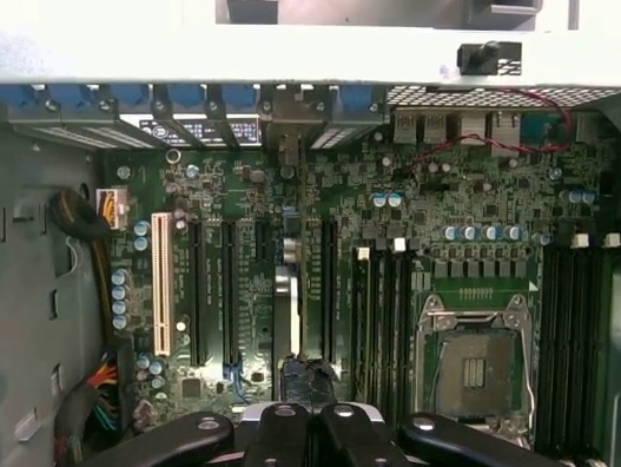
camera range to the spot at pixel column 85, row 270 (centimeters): 26.1
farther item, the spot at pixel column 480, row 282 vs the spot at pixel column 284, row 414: spot at pixel column 480, row 282
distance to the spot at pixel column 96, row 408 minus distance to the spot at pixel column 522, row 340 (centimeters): -6.0
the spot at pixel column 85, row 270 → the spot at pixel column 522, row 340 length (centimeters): 27.4
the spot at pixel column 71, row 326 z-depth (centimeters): 24.2
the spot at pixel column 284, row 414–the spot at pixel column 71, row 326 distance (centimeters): 18.3
